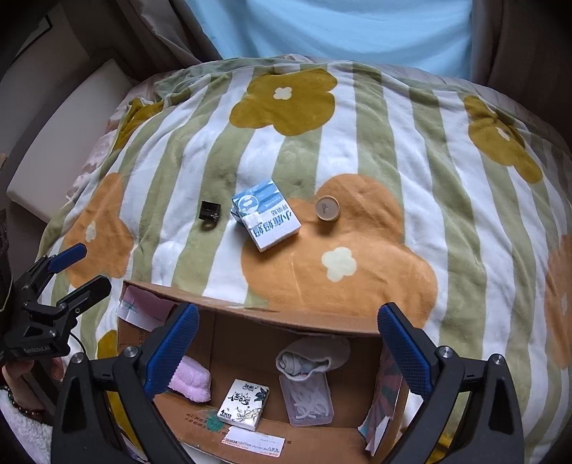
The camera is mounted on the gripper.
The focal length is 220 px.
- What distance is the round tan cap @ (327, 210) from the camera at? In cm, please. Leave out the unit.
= 27.8
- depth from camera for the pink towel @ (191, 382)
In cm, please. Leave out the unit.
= 22.3
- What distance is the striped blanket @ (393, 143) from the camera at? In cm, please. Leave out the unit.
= 31.0
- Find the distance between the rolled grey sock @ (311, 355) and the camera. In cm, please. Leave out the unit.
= 20.3
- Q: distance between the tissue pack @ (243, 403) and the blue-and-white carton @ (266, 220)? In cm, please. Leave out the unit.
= 23.0
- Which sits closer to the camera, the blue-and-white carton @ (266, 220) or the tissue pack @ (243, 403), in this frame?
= tissue pack
